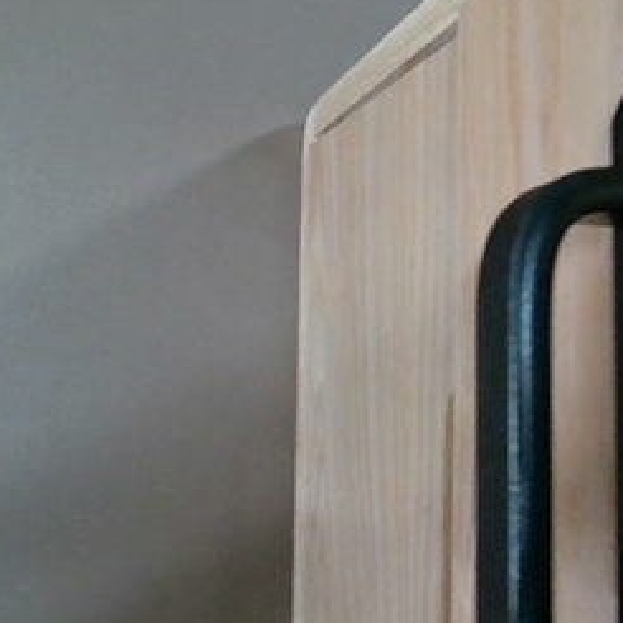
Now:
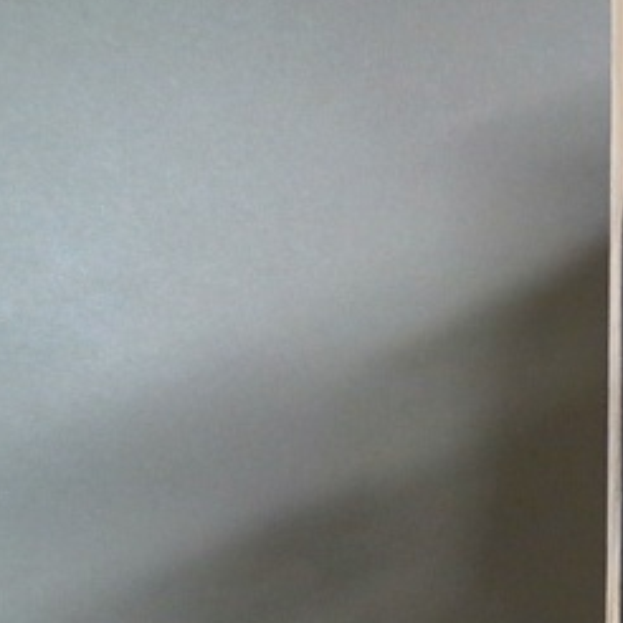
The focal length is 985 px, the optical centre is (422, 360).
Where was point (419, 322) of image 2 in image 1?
out of view
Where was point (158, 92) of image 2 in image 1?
out of view
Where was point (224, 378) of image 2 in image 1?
out of view
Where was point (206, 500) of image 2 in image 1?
out of view
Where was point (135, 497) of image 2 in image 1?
out of view
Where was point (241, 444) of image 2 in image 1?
out of view
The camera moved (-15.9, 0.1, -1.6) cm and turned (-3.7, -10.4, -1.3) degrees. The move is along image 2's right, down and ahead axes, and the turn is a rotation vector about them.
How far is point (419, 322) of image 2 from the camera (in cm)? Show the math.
Match in image 1: out of view, so can't triangulate
Estimated depth: about 36.6 cm
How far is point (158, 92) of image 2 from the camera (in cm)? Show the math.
Match in image 1: out of view, so can't triangulate
Estimated depth: about 34.2 cm
